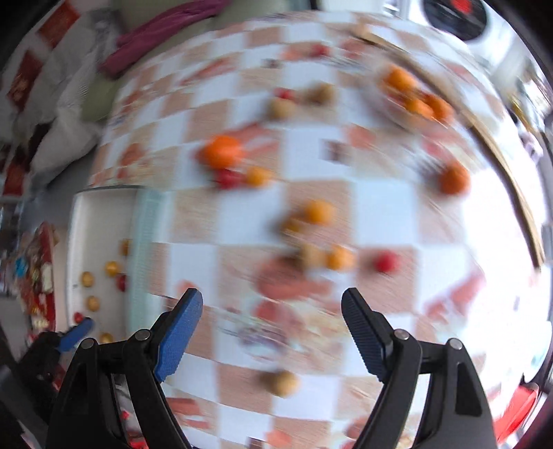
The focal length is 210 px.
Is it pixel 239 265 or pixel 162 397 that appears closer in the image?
pixel 162 397

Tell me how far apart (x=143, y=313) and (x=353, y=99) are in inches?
13.78

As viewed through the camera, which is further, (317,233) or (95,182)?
(95,182)

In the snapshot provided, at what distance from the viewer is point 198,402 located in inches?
7.51

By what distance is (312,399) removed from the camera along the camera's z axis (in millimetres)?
165

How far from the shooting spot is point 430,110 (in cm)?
14.6

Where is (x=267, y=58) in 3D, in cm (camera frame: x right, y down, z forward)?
(-0.6, -25.7, 23.1)

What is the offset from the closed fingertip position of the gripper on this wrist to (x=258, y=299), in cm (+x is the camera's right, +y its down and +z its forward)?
(-1.3, 2.3, 6.3)

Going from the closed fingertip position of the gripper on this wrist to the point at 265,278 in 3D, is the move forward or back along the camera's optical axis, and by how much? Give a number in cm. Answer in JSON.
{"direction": "forward", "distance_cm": 6.4}

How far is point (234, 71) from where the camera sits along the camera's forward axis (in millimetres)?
240

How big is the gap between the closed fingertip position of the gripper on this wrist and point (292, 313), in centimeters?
6.7

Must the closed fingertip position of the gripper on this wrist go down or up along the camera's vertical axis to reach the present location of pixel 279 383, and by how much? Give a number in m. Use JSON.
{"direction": "down", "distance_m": 0.096}

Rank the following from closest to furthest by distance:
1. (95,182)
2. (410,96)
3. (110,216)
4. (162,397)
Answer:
(162,397), (410,96), (110,216), (95,182)

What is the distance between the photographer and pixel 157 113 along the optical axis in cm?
26.5

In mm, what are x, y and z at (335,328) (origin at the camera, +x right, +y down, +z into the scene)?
(57, 83, 173)

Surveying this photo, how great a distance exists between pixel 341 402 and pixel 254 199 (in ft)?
0.75

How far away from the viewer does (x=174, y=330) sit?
7.5 centimetres

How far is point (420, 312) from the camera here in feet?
0.51

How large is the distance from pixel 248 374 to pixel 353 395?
0.11 metres

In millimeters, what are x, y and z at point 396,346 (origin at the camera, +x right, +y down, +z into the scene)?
(46, 41, 61)

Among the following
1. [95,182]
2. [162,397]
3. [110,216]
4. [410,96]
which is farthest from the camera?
[95,182]

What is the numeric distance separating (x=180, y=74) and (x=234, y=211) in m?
0.29

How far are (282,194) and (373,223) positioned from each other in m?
0.09

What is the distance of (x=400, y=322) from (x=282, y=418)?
6.30 inches

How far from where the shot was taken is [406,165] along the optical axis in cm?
17.4

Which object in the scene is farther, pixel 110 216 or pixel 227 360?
pixel 110 216

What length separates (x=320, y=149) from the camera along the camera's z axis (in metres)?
0.20
